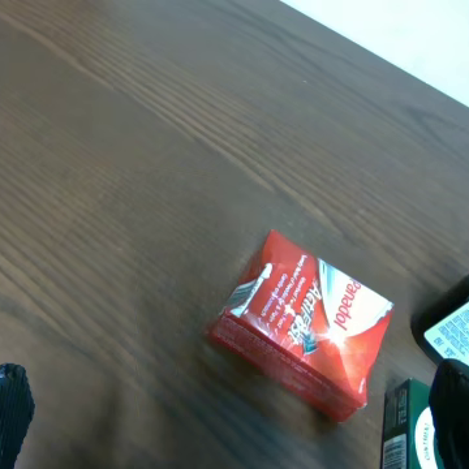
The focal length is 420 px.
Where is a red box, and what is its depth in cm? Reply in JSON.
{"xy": [302, 321], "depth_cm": 21.9}
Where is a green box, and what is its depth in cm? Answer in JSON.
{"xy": [409, 444], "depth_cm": 20.4}
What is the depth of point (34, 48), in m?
0.350
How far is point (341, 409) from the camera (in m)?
0.216
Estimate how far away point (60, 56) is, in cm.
35.4
